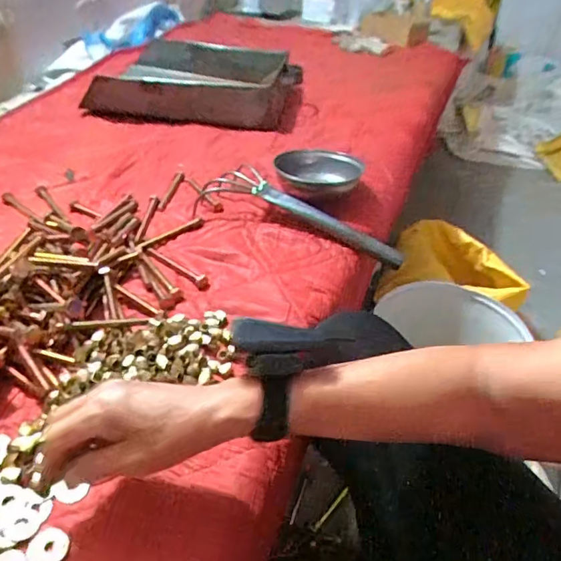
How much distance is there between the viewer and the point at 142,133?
3.034ft

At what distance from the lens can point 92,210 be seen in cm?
72.1

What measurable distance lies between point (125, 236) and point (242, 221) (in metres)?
0.161

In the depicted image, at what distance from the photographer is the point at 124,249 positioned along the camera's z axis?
0.614 meters

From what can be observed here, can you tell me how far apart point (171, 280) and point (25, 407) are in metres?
0.215

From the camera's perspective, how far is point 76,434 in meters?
0.341

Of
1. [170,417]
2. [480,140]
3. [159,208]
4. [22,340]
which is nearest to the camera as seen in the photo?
[170,417]

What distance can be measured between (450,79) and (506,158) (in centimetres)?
52.1

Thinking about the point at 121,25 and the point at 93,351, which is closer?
the point at 93,351

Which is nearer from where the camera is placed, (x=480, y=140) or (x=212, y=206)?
(x=212, y=206)

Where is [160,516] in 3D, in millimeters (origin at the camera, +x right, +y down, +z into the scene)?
(-94, 185, 394)

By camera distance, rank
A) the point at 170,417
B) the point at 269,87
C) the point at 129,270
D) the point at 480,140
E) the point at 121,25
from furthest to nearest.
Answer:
the point at 480,140 > the point at 121,25 > the point at 269,87 > the point at 129,270 > the point at 170,417

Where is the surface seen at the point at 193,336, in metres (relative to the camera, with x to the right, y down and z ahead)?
(-0.092, 0.059, 0.531)

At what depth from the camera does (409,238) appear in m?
1.175

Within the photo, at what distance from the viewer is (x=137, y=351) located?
1.625ft

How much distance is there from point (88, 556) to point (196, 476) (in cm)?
9.7

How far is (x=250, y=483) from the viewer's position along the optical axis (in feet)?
1.395

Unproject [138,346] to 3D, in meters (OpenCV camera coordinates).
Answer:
(-0.141, 0.066, 0.499)

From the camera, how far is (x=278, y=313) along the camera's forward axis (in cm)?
57.6

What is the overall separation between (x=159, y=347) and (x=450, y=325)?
70.4 centimetres

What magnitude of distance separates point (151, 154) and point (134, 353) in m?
0.503

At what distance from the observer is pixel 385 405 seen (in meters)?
0.372

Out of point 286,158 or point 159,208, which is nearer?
point 159,208
